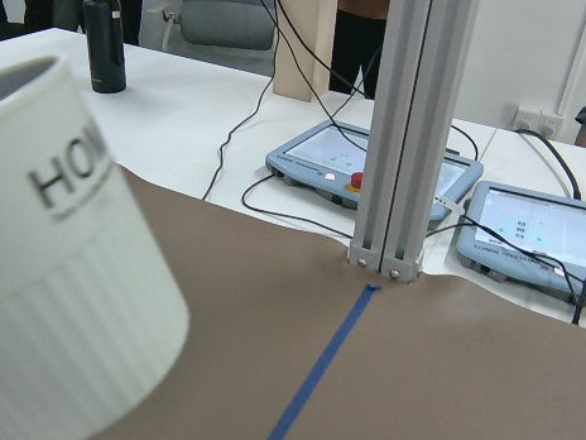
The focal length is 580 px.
From the camera, how far is the aluminium post? Use a full sentence. Write "null" for anything that's not in the picture. Answer: Measured from the camera, the aluminium post is 0.473 metres away.
Find any cup. Give the pixel, then the depth in metres. Write "null" for anything that's not in the picture. Answer: (15,278), 0.132 metres
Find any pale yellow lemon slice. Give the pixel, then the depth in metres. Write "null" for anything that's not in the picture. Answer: null
